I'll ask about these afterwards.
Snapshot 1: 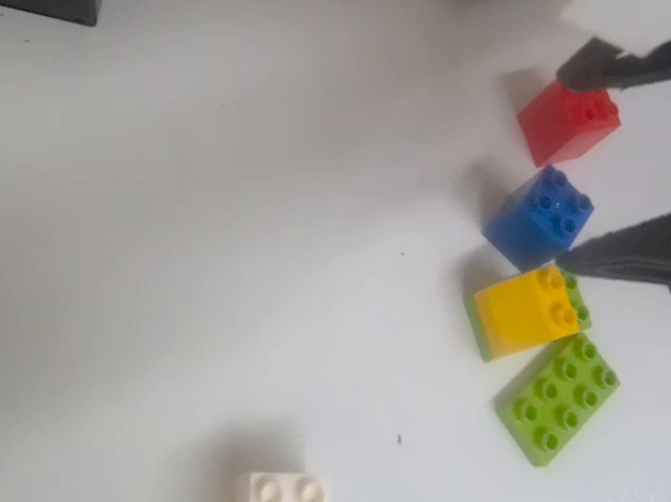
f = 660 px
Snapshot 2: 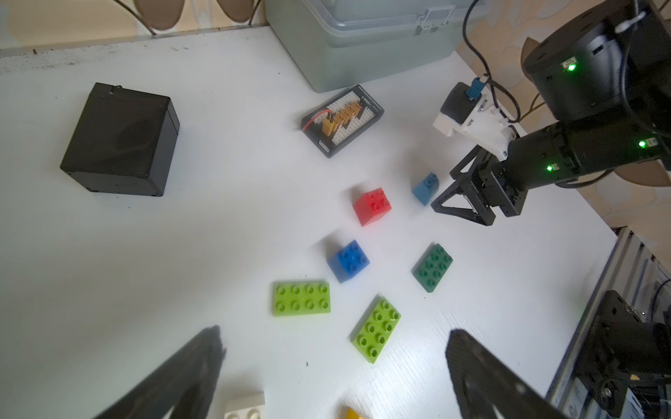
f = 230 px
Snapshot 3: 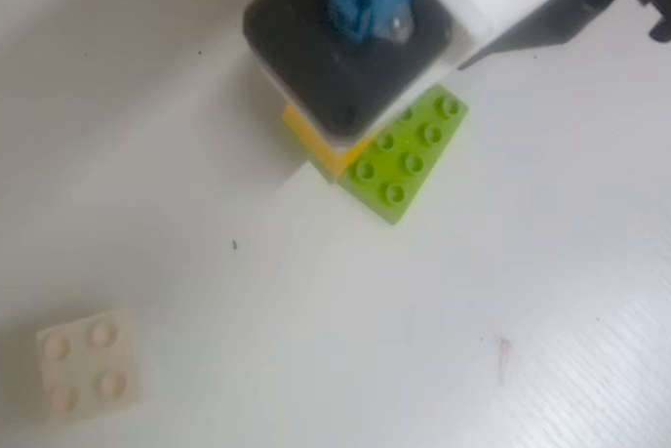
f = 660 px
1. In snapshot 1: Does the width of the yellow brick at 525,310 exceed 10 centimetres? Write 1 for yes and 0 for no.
0
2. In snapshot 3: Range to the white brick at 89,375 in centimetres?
Roughly 22.1 centimetres from the viewpoint.
